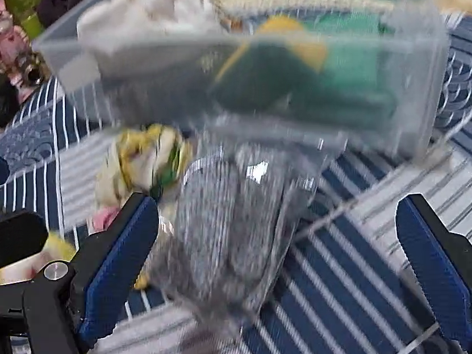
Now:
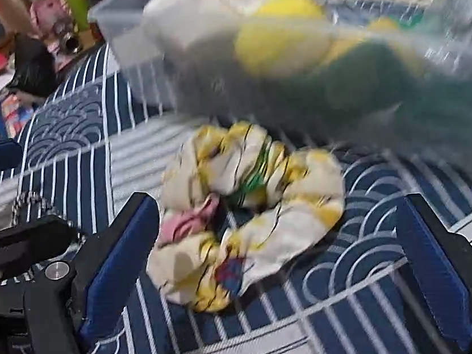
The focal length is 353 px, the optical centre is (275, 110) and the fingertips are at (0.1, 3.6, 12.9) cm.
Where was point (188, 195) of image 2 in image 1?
[114, 190]
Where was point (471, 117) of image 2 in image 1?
[366, 102]
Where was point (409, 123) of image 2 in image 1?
[309, 114]
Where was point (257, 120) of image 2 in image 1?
[181, 124]
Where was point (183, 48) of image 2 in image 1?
[116, 68]
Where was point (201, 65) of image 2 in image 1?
[134, 81]
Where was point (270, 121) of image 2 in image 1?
[189, 124]
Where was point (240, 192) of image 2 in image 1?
[158, 186]
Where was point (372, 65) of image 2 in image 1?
[272, 64]
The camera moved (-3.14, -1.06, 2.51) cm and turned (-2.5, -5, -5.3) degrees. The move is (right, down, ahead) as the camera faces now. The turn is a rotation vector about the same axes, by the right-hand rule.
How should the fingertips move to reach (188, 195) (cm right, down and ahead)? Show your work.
Match in image 1: (114, 190)
Lens distortion: too large to triangulate
Estimated depth ≈ 14.2 cm
Right of the camera = (x − centre x) × depth / focal length = (188 − 275) × 14.2 / 353 = -3.5 cm
Down from the camera = (y − centre y) × depth / focal length = (195 − 110) × 14.2 / 353 = 3.4 cm
From the fingertips = (right, down, depth) − fingertips = (-3.5, 3.4, 14.2) − (0.1, 3.6, 12.9) = (-3.6, -0.2, 1.3) cm
Would the fingertips close on that exact spot? maybe
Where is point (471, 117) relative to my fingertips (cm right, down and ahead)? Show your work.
Match in image 1: (366, 102)
Lens distortion: too large to triangulate
Estimated depth ≈ 13.0 cm
Right of the camera ≈ 8.1 cm
Down from the camera ≈ 0.3 cm
From the fingertips = (right, down, depth) − fingertips = (8.1, 0.3, 13.0) − (0.1, 3.6, 12.9) = (8.0, -3.3, 0.1) cm
Would the fingertips close on that exact spot? no
